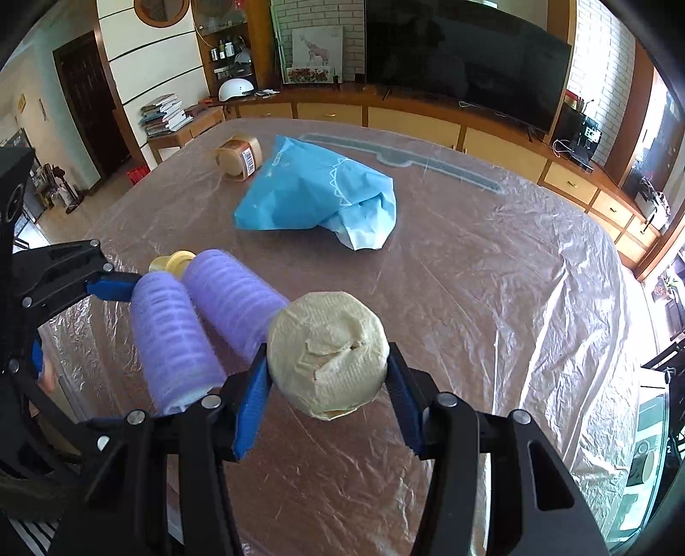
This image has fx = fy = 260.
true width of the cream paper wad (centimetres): 4.9
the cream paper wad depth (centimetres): 9.8
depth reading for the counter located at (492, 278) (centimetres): 17.6
